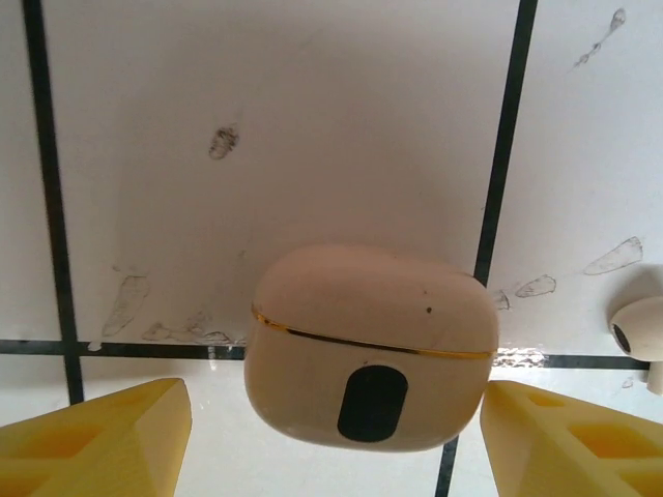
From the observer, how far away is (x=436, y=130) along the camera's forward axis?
3.59 inches

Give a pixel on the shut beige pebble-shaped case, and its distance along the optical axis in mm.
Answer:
(372, 358), 75 mm

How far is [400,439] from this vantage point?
3.19 inches

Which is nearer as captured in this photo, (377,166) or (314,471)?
(377,166)

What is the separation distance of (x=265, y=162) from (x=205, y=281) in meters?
0.03

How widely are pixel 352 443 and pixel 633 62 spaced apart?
0.335 feet

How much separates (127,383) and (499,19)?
4.78 inches

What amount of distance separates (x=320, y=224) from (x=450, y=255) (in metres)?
0.03

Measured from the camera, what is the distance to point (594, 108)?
92mm

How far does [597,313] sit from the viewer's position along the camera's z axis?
0.11 metres

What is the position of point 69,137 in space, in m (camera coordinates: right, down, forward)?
(-0.055, -0.024, 0.087)

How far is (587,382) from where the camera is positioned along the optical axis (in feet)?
0.37

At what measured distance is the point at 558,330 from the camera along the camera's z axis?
107 mm

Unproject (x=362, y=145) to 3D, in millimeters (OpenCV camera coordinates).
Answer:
(7, -23, 91)

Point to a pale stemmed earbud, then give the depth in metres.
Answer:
(636, 330), 0.101 metres

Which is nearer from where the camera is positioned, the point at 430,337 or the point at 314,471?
the point at 430,337

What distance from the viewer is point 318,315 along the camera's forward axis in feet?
0.24

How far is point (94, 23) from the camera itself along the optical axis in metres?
0.08
